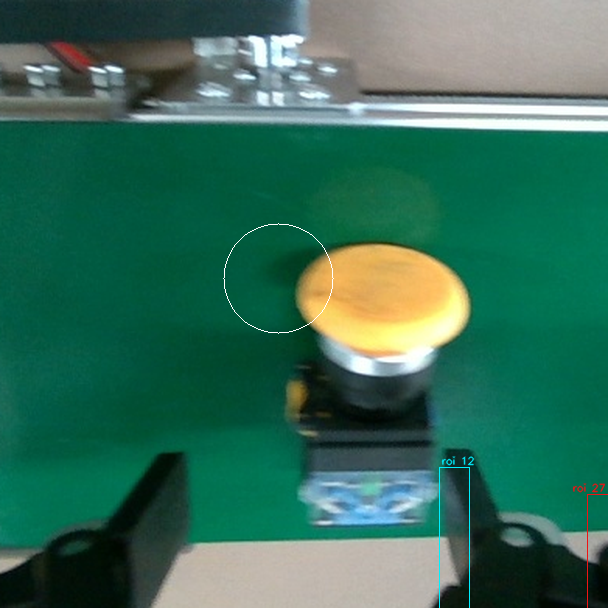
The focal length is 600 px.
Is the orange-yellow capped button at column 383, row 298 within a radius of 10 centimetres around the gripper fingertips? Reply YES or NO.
YES

